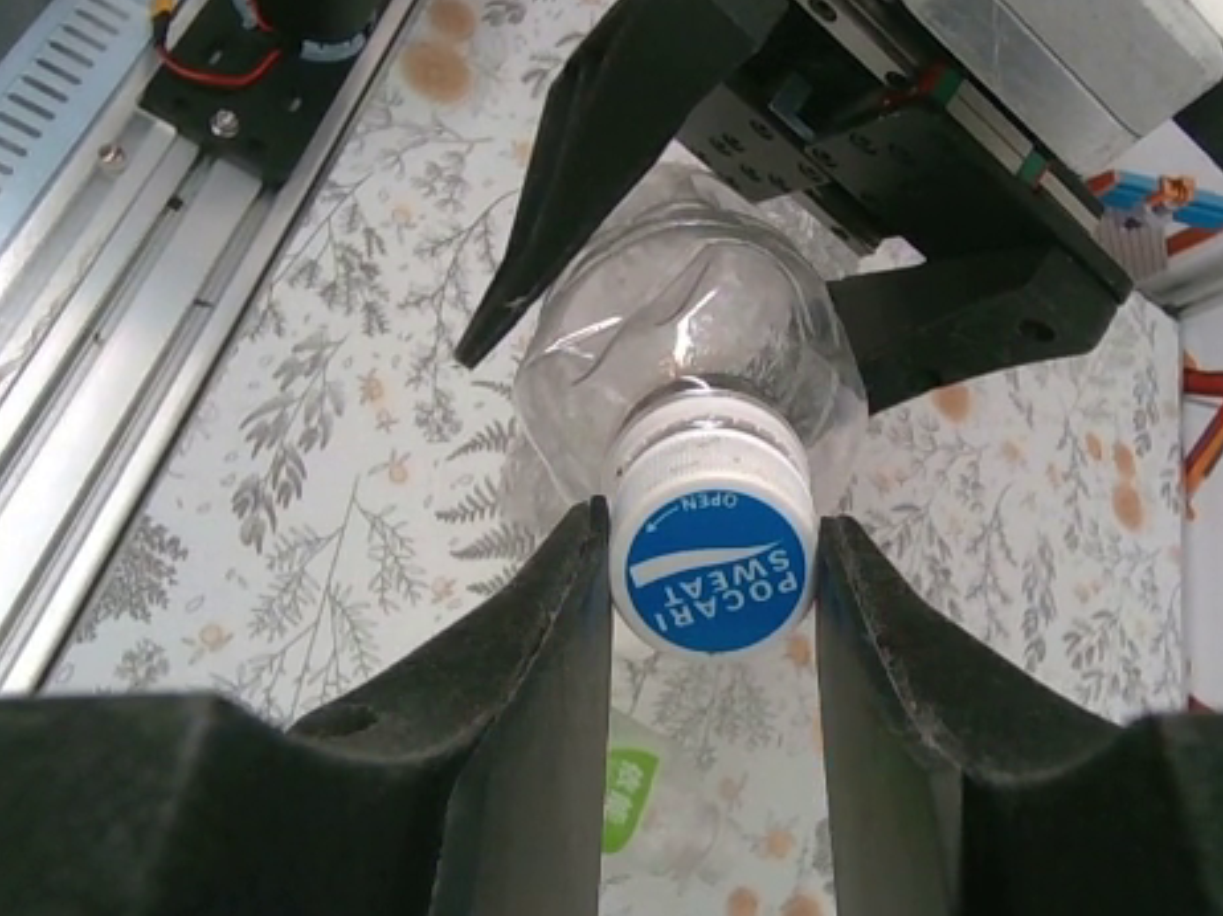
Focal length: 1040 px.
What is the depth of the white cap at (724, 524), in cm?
13.8
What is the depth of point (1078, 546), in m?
0.78
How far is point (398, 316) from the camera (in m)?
0.52
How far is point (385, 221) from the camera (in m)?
0.53
